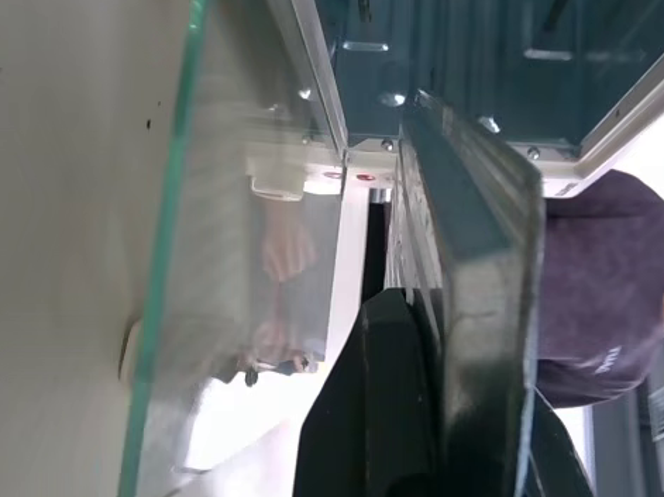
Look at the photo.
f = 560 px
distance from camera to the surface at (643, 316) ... 89 centimetres
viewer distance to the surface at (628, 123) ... 27 centimetres
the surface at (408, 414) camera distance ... 6 centimetres
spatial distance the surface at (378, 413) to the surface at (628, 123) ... 26 centimetres
